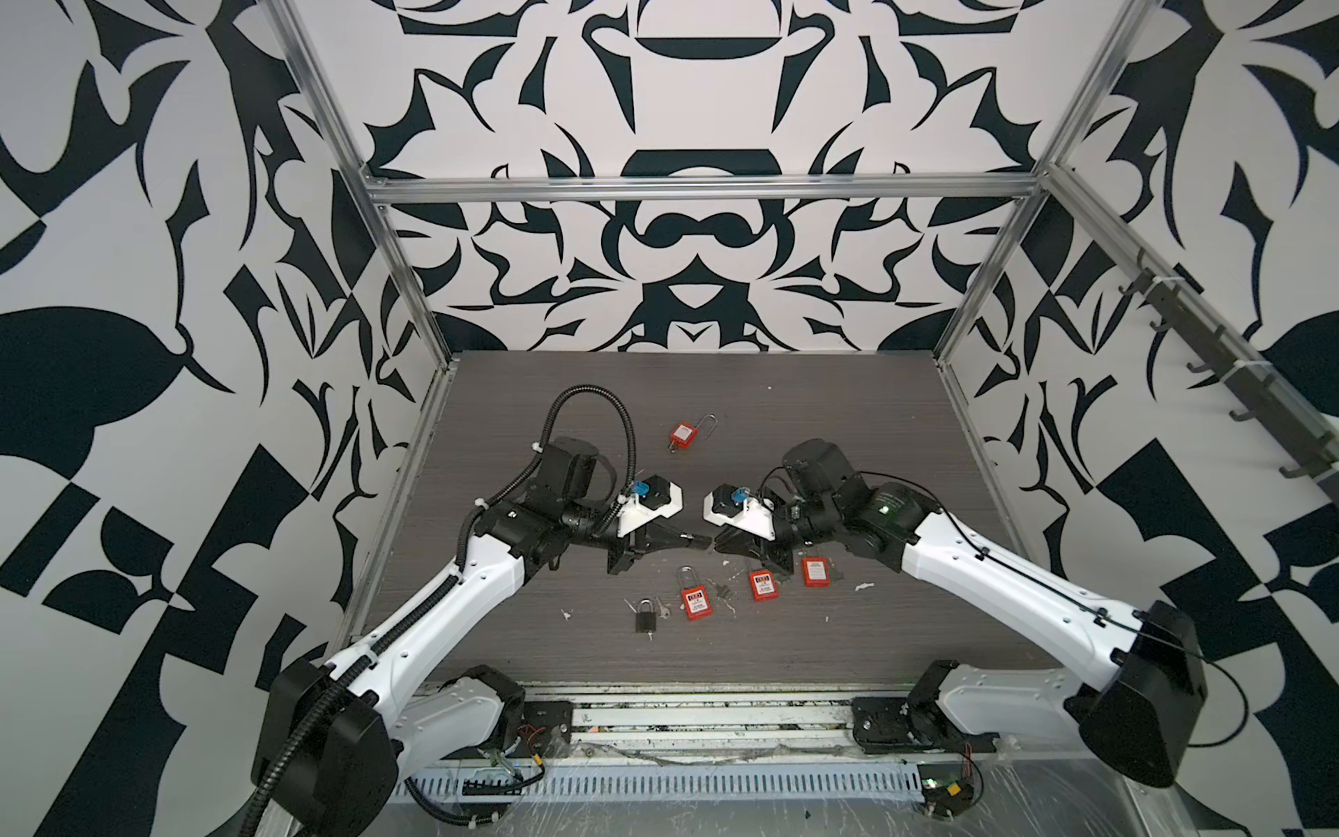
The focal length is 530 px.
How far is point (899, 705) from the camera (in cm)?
76.9
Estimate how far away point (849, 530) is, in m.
0.569
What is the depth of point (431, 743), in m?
0.535
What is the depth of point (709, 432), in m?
1.095
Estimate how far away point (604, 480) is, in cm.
64.8
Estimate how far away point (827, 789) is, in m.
0.713
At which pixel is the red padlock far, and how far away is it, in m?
(684, 433), 1.081 m
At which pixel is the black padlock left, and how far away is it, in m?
(646, 620), 0.852 m
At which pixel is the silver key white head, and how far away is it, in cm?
(722, 591), 88.4 cm
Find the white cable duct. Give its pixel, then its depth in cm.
(665, 782), 71.5 cm
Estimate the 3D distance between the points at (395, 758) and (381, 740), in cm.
4.2
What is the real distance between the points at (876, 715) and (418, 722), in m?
0.608
